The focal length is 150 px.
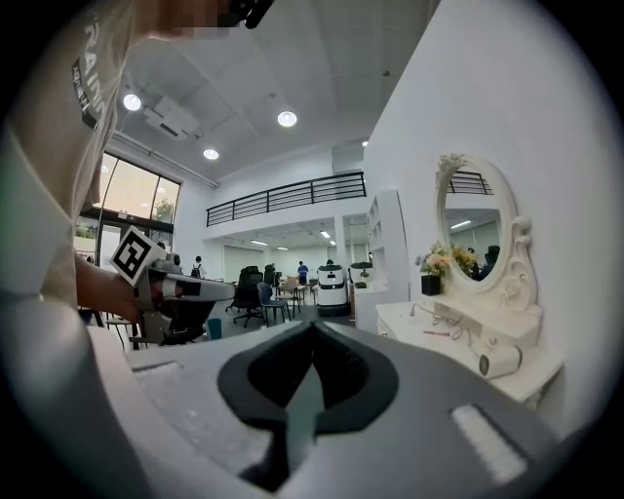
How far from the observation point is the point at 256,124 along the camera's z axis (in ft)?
11.548

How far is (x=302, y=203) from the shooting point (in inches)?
168.95

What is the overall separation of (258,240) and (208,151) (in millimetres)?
3830

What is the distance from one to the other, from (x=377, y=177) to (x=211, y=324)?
150.72 inches

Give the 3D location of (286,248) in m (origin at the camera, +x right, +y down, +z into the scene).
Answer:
(-1.067, 0.025, 5.825)

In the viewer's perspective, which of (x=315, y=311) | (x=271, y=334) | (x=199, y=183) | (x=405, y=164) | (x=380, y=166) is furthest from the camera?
(x=199, y=183)

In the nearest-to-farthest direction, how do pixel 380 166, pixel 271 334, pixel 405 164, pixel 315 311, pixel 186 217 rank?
pixel 271 334 < pixel 405 164 < pixel 380 166 < pixel 315 311 < pixel 186 217

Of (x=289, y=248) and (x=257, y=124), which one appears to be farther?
(x=289, y=248)

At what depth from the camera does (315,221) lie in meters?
4.303

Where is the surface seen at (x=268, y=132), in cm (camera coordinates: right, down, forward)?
(-138.6, -362.8, 382.1)

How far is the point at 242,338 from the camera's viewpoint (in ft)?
0.226

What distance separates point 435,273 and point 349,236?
433.9 cm

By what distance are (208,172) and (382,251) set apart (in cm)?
694.7

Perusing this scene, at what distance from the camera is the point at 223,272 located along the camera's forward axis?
18.393 feet

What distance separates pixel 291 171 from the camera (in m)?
4.567

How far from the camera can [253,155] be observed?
456.4 cm

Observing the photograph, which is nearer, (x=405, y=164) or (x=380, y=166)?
(x=405, y=164)

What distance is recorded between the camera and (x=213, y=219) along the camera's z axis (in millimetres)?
5155

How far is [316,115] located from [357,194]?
2.635 m

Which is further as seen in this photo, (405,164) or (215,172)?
(215,172)

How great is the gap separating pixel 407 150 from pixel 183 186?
667.6cm

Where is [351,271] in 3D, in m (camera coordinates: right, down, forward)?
(0.821, 0.511, 3.039)

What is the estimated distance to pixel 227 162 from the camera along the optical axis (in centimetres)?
472.8
